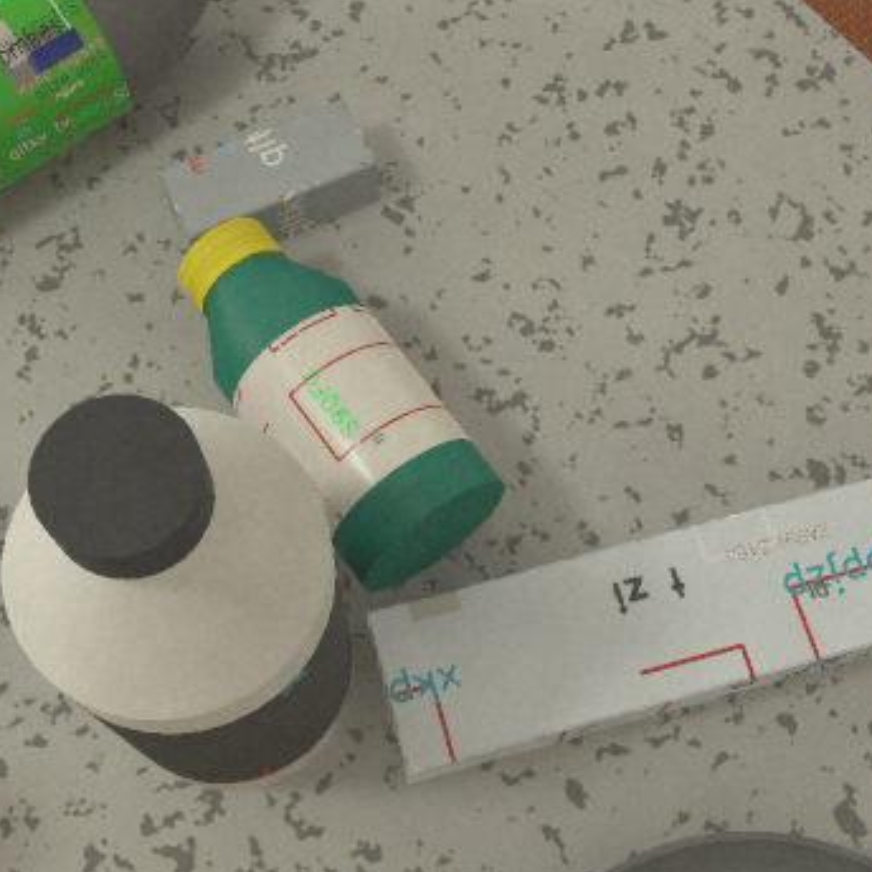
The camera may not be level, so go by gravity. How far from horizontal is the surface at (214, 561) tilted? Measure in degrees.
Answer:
56 degrees
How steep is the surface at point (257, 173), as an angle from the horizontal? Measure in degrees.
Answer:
0 degrees
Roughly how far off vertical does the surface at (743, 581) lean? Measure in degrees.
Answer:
90 degrees
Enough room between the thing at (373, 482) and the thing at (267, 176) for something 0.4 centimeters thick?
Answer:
Yes
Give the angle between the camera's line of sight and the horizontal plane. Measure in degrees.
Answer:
67 degrees
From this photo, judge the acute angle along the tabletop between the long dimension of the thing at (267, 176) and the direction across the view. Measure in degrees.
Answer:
26 degrees
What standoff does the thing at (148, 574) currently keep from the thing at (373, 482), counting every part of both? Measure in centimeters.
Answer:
0.7 centimeters
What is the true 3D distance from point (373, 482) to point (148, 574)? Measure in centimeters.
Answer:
11.6 centimeters
